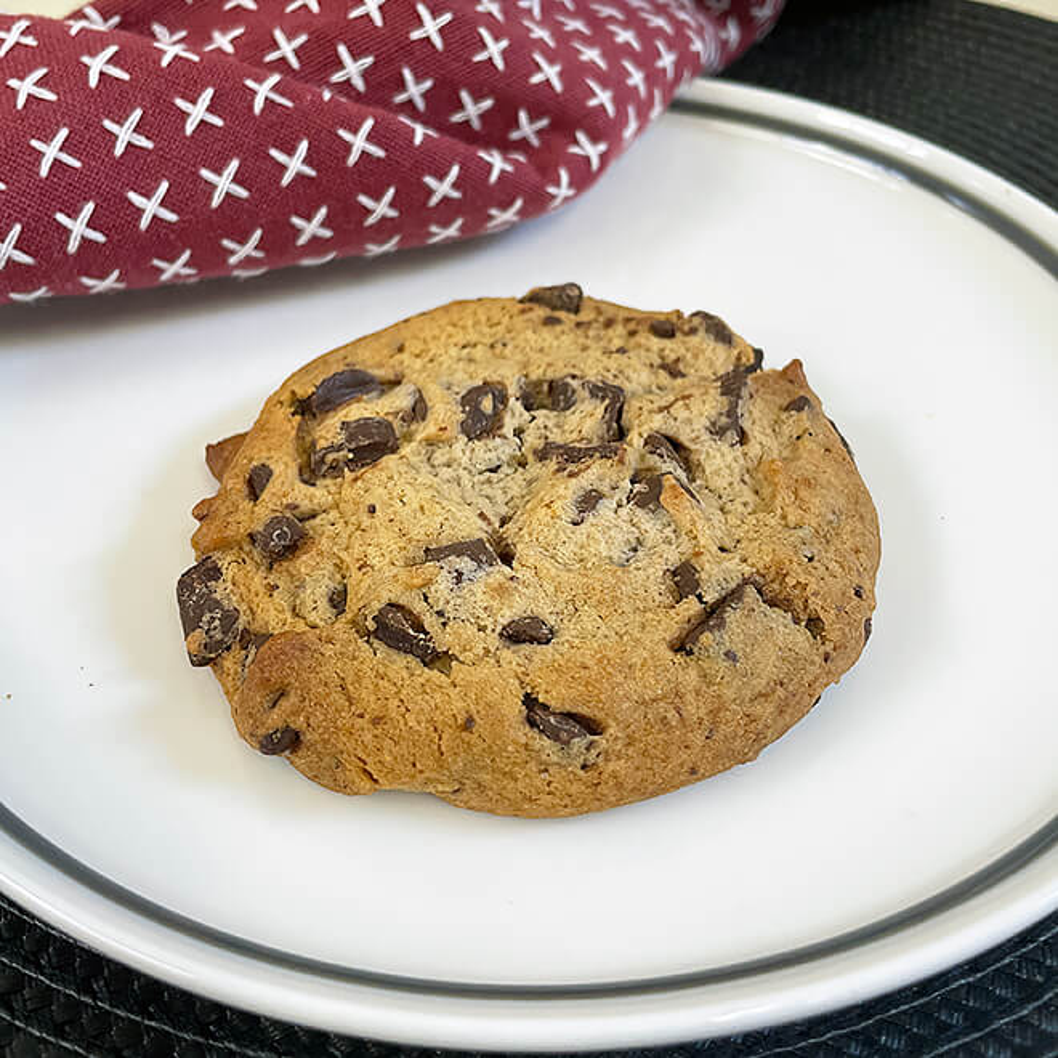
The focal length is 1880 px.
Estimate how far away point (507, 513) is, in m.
0.254
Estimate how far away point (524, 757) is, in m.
0.233
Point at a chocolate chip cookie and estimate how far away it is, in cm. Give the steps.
Position in the image: (529, 558)
Opposite edges: (178, 592), (876, 524)
Apparent span = sqrt((876 - 178)^2 + (592 - 524)^2) = 701 px
True span: about 9.2 cm
Distance from the camera = focal length * true span / apparent span = 1880 * 9.2 / 701 = 24.7 cm
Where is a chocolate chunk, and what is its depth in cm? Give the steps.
Position in the image: (205, 613)
Opposite edges: (199, 561), (212, 661)
Apparent span = sqrt((212 - 199)^2 + (661 - 561)^2) = 101 px
True span: about 1.3 cm
Distance from the camera = focal length * true span / apparent span = 1880 * 1.3 / 101 = 24.2 cm
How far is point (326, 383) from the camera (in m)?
0.270
